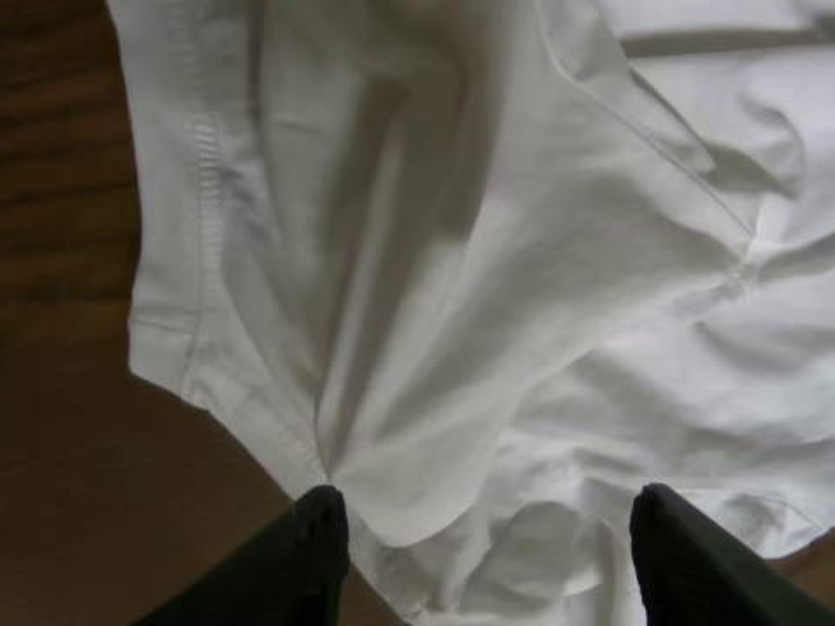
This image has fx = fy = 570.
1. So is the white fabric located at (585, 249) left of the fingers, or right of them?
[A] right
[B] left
A
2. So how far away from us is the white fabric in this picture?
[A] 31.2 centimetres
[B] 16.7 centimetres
B
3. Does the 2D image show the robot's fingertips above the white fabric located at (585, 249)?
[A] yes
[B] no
B
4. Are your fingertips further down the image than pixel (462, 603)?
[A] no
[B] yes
A
